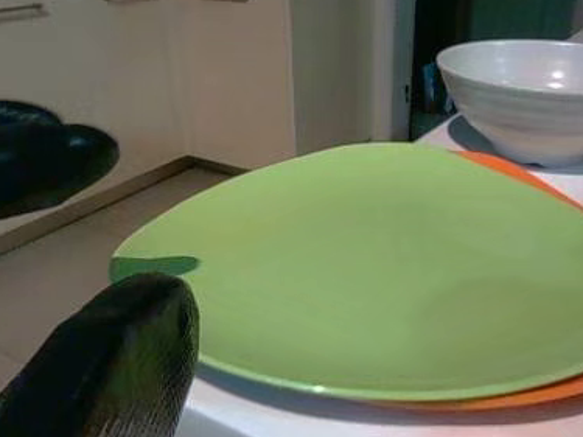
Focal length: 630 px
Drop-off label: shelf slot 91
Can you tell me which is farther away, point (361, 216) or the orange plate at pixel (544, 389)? Point (361, 216)
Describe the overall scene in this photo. A green plate sits on top of an orange one on a white surface, with a pale bowl behind them. Dark gripper fingers reach in from the left, one of them close to the green plate's edge. Pale cabinets and a tiled floor are visible in the background.
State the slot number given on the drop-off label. The drop-off label gives slot 91.
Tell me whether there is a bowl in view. Yes, there is a bowl in view.
